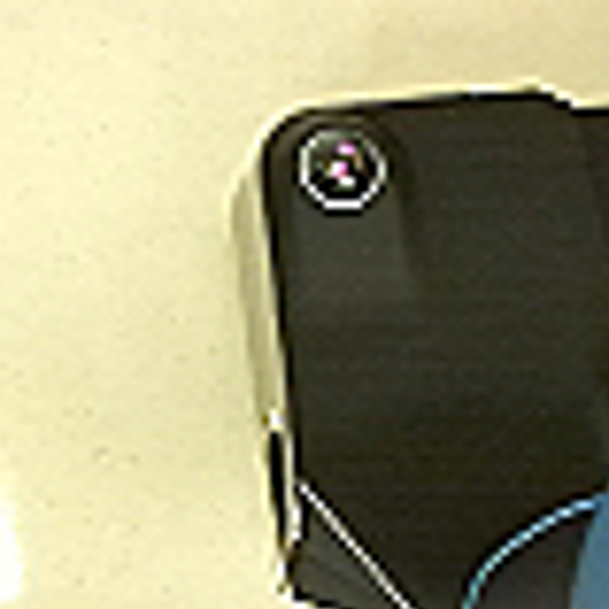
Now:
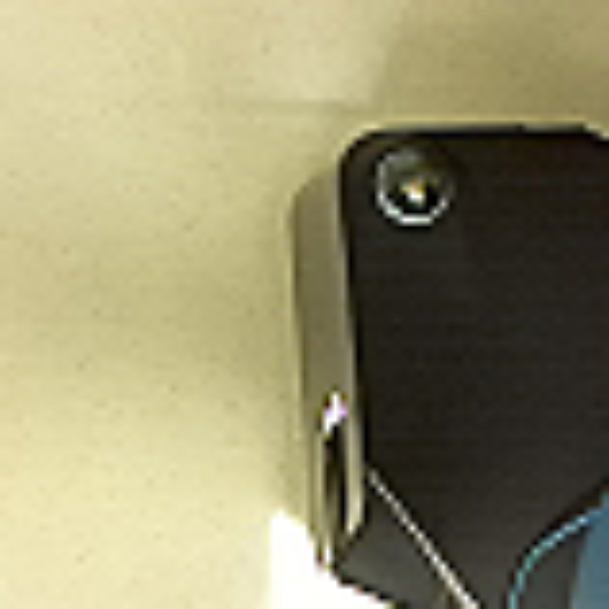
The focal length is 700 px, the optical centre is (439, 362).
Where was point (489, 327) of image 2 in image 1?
[435, 319]
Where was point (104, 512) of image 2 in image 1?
[72, 537]
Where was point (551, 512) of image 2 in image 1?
[512, 521]
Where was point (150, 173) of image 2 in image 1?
[101, 178]
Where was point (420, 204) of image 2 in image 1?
[350, 187]
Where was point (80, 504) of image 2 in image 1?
[48, 530]
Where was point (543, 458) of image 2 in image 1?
[501, 462]
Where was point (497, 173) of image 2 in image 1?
[439, 148]
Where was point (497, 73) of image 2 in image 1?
[465, 45]
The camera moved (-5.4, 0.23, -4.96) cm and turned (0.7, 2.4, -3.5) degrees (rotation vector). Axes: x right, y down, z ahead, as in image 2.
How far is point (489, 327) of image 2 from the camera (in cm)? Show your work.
Match in image 1: (435, 319)
Lens distortion: small
Corrected for the turn = (435, 319) rotated by (-0.7, -2.4, 3.5) degrees = (408, 326)
Parallax in x = 408 − 489 = -81 px
Pixels from centre = 408 − 439 = -31 px
Depth = (focal length × move right − pixels from centre × move ahead) / parallax = (700 × (-5.4) − (-31) × (-4.96)) / (-81) = (-3780 − 153.76) / (-81) = -3933.76 / (-81) = 48.6 cm
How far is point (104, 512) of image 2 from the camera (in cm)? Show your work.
Match in image 1: (72, 537)
Lens distortion: small
Corrected for the turn = (72, 537) rotated by (-0.7, -2.4, 3.5) degrees = (22, 526)
Parallax in x = 22 − 104 = -82 px
Pixels from centre = 22 − 439 = -417 px
Depth = (focal length × move right − pixels from centre × move ahead) / parallax = (700 × (-5.4) − (-417) × (-4.96)) / (-82) = (-3780 − 2068.32) / (-82) = -5848.32 / (-82) = 71.3 cm
